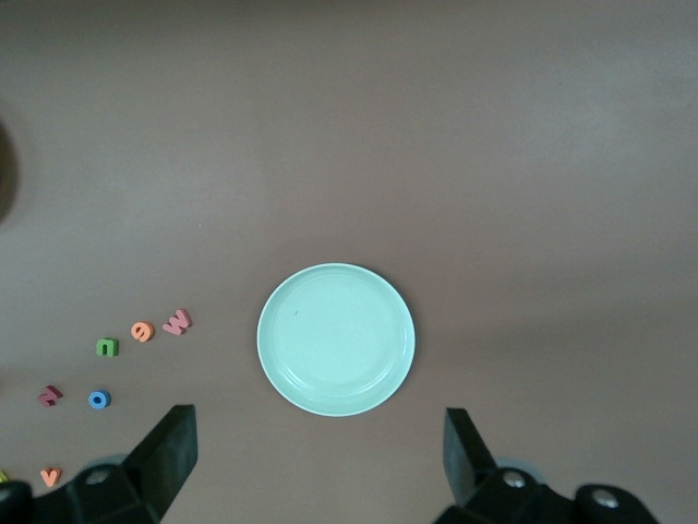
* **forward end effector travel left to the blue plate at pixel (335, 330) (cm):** 38
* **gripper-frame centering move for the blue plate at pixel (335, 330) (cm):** 1 to the left / 7 down
